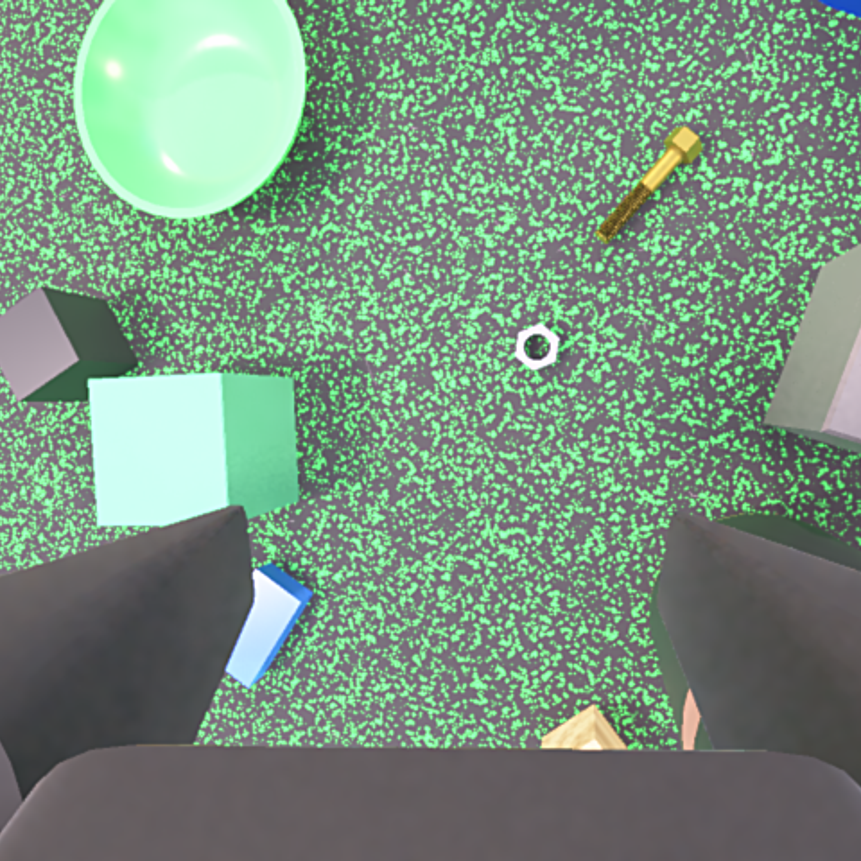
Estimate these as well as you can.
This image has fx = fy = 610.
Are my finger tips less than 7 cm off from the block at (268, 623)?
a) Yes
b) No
b) No
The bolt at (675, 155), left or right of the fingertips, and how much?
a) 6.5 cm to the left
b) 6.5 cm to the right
b) 6.5 cm to the right
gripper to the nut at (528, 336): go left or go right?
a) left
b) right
b) right
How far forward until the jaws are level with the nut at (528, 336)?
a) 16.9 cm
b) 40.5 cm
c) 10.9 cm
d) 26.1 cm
c) 10.9 cm
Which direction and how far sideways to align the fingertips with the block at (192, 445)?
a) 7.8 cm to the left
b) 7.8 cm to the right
a) 7.8 cm to the left
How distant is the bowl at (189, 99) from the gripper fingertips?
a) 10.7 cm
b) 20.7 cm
b) 20.7 cm
